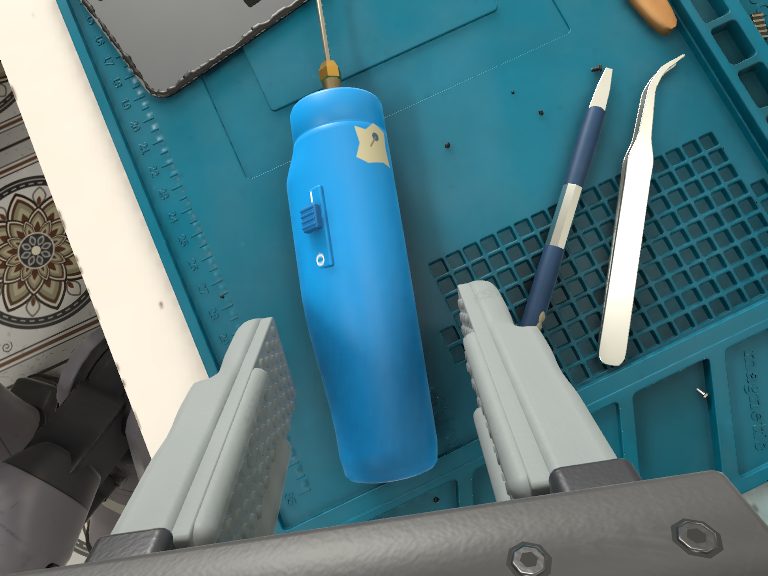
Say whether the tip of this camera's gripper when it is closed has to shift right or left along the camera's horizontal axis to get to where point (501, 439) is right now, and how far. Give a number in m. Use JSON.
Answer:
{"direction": "right", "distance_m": 0.023}

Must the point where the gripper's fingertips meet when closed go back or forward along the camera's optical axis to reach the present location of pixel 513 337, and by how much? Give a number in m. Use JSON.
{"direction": "back", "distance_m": 0.039}

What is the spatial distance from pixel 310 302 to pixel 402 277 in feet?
0.098

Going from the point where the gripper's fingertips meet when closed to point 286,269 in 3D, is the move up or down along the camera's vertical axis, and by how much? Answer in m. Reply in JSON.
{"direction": "up", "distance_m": 0.023}

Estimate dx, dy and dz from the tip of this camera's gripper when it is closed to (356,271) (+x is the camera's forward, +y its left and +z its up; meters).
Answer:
(0.001, 0.005, 0.021)

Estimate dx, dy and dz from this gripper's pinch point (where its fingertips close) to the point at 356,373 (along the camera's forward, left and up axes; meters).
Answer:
(-0.002, 0.005, -0.009)

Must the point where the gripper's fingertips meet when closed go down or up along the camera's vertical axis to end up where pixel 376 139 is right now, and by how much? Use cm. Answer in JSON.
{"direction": "up", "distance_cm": 6.4}

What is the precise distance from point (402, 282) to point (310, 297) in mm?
29

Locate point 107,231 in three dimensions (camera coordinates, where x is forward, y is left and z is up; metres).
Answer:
(0.194, 0.105, 0.021)

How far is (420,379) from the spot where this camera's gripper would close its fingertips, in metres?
0.019

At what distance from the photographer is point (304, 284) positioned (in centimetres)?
16.3

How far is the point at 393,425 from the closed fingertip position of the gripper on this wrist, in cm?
2.5

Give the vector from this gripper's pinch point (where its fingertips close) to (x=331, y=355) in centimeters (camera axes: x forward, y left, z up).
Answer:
(0.2, 1.3, -0.4)

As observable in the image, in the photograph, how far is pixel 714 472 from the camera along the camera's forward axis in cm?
6.2

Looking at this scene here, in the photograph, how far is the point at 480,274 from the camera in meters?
0.186

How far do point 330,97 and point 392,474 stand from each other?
116 millimetres

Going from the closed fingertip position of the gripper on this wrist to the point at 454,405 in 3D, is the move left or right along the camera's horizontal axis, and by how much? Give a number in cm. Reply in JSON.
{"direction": "right", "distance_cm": 2.8}

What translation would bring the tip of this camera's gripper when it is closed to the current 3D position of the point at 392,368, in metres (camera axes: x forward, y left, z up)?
(-0.002, -0.006, -0.008)

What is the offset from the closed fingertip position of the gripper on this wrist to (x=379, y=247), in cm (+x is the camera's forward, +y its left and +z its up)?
(0.4, -0.2, 2.8)

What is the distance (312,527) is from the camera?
17.1 centimetres
